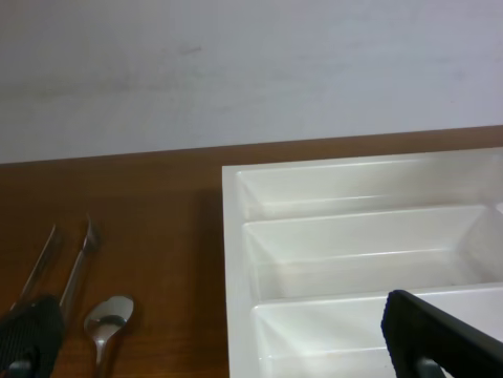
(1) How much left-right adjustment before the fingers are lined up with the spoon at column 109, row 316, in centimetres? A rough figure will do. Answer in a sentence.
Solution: The left-right offset of the spoon at column 109, row 316 with respect to the end effector is 10 centimetres to the left.
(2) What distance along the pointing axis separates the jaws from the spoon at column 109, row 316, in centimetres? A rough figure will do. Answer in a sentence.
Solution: The spoon at column 109, row 316 lies ahead of the gripper tips, along the gripper axis, by 15 centimetres.
